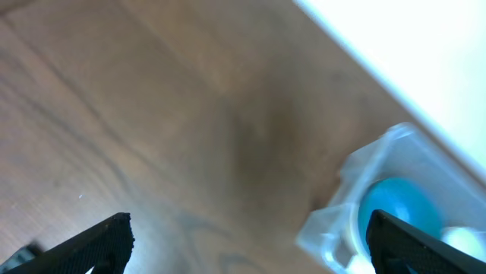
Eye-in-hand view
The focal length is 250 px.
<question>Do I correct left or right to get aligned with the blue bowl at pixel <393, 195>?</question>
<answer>Right.</answer>
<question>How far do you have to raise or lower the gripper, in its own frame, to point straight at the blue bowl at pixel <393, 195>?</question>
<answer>Down 21.4 centimetres.</answer>
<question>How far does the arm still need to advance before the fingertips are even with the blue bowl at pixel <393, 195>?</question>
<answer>28.0 centimetres.</answer>
